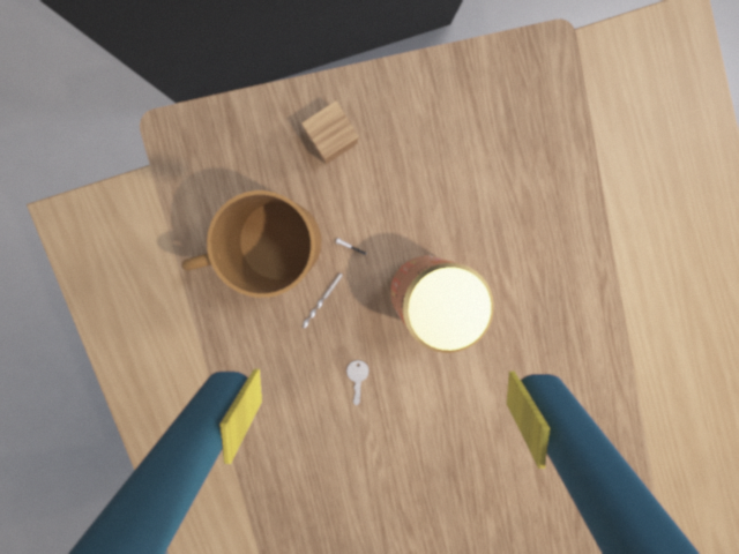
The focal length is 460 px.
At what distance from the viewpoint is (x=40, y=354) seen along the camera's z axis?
1.236 m

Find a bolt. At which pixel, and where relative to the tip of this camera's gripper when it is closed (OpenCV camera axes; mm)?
[350, 246], offset (-23, -61, 336)

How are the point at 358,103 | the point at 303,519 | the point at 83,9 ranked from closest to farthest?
the point at 358,103 < the point at 303,519 < the point at 83,9

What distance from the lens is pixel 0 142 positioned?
1177 millimetres

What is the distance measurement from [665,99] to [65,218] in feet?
2.018

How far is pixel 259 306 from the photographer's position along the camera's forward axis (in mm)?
469

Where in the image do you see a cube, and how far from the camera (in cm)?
(330, 132), 41.9 cm

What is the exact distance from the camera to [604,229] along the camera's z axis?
0.480 m

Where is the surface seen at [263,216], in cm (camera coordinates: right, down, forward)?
(-10.5, -6.0, 45.6)

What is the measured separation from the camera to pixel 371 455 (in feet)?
1.613

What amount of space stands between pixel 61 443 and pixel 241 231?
1193 mm

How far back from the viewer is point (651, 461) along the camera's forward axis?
0.510m

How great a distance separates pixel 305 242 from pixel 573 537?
44.1cm

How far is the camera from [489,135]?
464mm

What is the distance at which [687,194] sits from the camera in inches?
18.97

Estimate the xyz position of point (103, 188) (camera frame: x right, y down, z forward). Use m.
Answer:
(-0.261, -0.086, 0.450)

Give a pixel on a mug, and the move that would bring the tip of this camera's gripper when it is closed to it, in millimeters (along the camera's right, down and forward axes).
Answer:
[260, 244], offset (-113, -63, 332)

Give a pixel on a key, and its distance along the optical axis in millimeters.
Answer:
(357,376), 479 millimeters

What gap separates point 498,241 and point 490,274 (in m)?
0.034

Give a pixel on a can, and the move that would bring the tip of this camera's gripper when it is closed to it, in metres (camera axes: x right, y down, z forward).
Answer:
[442,302], offset (0.055, -0.009, 0.240)

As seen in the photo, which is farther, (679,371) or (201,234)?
(679,371)

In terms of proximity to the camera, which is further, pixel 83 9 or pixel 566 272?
pixel 83 9
